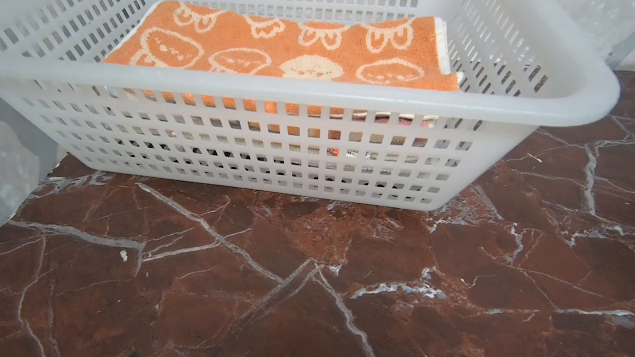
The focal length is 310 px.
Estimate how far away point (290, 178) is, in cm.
20.4
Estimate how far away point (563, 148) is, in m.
0.266
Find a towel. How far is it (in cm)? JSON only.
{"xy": [190, 36], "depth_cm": 27.5}
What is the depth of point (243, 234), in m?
0.214
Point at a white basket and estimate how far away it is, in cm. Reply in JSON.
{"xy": [396, 146], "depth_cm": 15.8}
